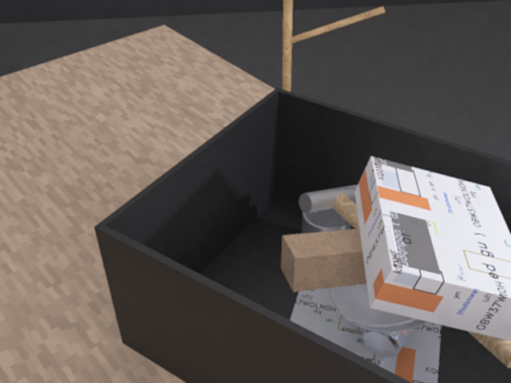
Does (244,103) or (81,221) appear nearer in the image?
(81,221)

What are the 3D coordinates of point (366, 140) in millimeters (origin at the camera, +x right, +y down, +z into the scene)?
(167, -77, 924)

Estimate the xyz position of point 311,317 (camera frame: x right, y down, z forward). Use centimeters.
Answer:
(8.2, 18.3, 89.0)

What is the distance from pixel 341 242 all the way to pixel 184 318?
0.696 feet

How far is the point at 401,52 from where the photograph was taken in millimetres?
2946

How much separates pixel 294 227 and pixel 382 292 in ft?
1.370

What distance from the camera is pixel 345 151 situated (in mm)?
958

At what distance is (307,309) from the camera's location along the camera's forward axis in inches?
35.45

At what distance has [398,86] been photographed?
8.809ft

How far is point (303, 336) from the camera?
23.49 inches

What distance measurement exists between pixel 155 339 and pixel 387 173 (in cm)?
36.5

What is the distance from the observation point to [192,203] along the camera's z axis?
87.2cm

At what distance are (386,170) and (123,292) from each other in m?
0.365

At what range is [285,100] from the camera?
38.36 inches

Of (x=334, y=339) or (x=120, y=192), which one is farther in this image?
(x=120, y=192)

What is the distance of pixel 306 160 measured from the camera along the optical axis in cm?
101.7

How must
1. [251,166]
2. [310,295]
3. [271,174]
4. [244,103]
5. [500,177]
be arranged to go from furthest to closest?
[244,103], [271,174], [251,166], [310,295], [500,177]
